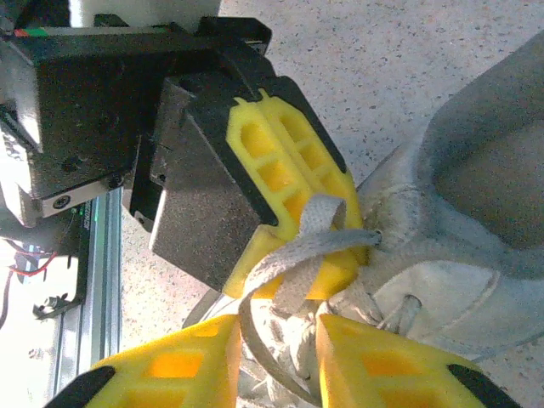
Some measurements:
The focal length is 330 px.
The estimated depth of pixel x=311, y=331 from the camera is 11 cm.
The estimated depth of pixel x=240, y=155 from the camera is 9 cm.
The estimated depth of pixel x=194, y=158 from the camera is 9 cm.
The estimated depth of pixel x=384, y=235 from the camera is 10 cm.
